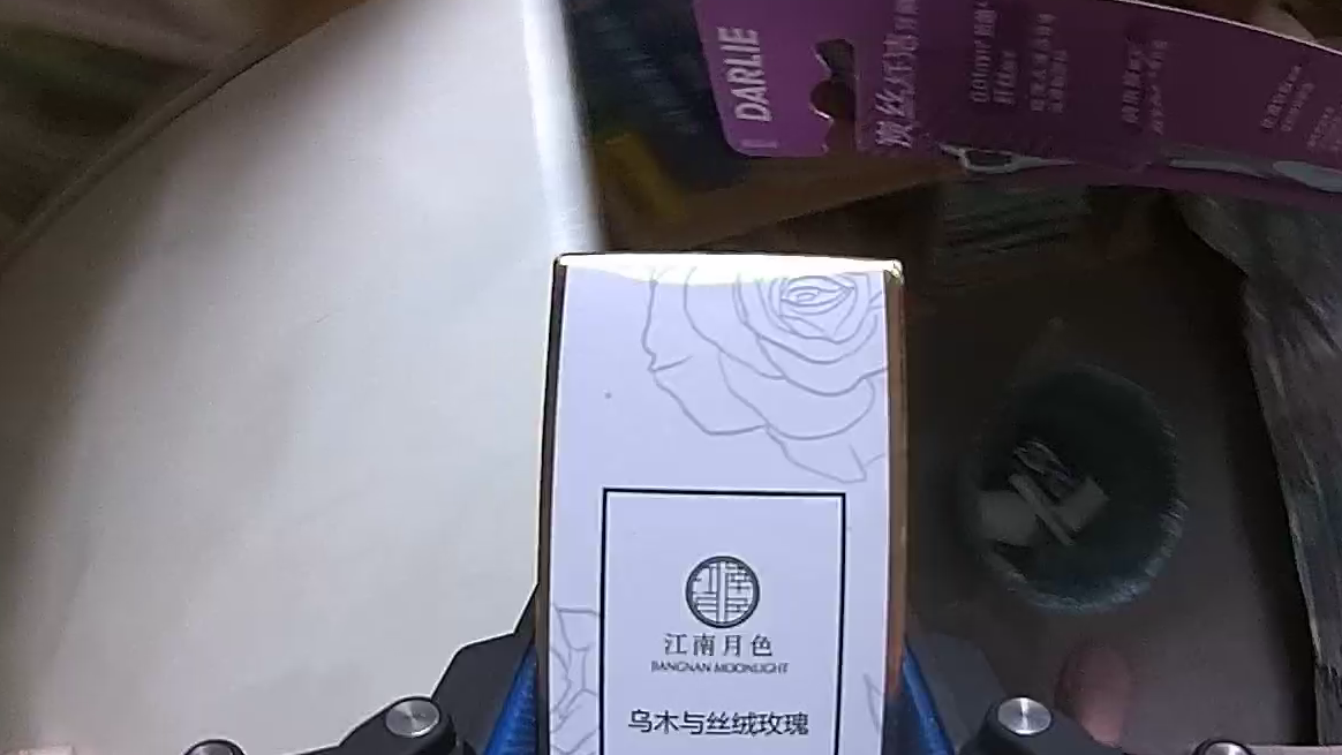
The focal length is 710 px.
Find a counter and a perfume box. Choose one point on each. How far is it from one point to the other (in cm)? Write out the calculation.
Counter: at (232, 412), depth ≈ 21.9 cm
Perfume box: at (725, 619), depth ≈ 8.2 cm
Offset across the image ≈ 18.2 cm
Depth offset = 21.9 - 8.2 = 13.7 cm
Distance = √(offset across the image² + depth offset²) = √(18.2² + 13.7²) = 22.8 cm
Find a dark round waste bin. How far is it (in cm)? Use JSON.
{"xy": [1078, 491], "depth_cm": 76.5}
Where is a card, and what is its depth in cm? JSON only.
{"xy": [1062, 103], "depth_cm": 9.9}
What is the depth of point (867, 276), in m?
0.089
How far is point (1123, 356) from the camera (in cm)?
88.9
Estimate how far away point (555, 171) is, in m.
0.216
